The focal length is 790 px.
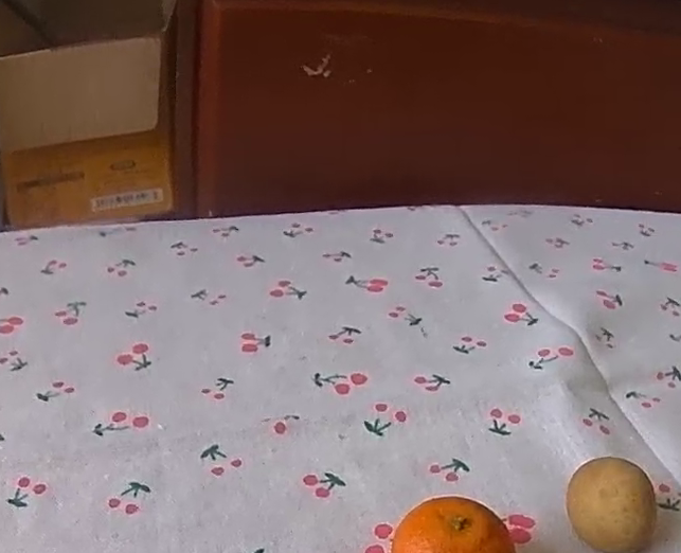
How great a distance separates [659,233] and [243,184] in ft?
0.777

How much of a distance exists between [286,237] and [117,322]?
10.0cm

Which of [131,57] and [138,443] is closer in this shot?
[138,443]

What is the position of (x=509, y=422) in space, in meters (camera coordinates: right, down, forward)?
(0.057, 0.049, 0.260)

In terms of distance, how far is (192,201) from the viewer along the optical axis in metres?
0.450

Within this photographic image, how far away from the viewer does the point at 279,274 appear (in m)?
0.351

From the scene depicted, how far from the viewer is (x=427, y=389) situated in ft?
0.910

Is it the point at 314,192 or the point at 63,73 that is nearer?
the point at 314,192

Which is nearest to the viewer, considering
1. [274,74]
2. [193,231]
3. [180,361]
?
[180,361]

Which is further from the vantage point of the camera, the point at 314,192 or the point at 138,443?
the point at 314,192

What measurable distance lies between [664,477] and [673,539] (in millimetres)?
30

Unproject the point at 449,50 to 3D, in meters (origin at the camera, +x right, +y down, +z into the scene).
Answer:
(0.055, -0.126, 0.421)

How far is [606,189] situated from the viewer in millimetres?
466

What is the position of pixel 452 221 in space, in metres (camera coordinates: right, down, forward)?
(0.057, -0.029, 0.410)

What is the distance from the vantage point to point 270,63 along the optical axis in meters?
0.416

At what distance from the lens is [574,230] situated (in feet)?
1.368

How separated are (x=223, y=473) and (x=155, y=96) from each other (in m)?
0.360

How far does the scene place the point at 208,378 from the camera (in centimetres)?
27.9

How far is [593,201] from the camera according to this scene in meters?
0.469

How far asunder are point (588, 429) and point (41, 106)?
43.6 centimetres

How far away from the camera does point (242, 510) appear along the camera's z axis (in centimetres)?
22.0

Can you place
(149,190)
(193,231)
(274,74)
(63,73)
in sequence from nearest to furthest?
(193,231) < (274,74) < (63,73) < (149,190)

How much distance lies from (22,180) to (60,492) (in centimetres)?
39.2
